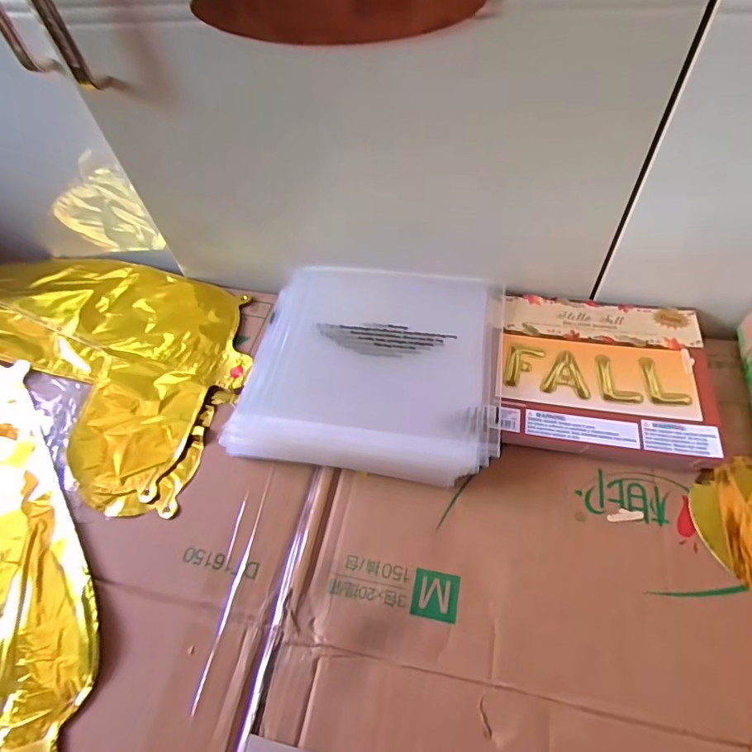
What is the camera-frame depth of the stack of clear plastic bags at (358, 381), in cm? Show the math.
Edge pixels: (219, 438), (498, 436)
Physical size parallel to the image plane ~ 26.8 cm
Size in the image = sqrt((498 - 219)**2 + (438 - 436)**2) = 279 px
Focal length ~ 490 px
Depth = focal length * physical size / size in the image = 490 * 26.8 / 279 = 47.1 cm
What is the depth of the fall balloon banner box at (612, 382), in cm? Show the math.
Edge pixels: (500, 381), (711, 382)
Physical size parallel to the image plane ~ 19.3 cm
Size in the image = sqrt((711 - 500)**2 + (382 - 381)**2) = 211 px
Depth = focal length * physical size / size in the image = 490 * 19.3 / 211 = 44.8 cm
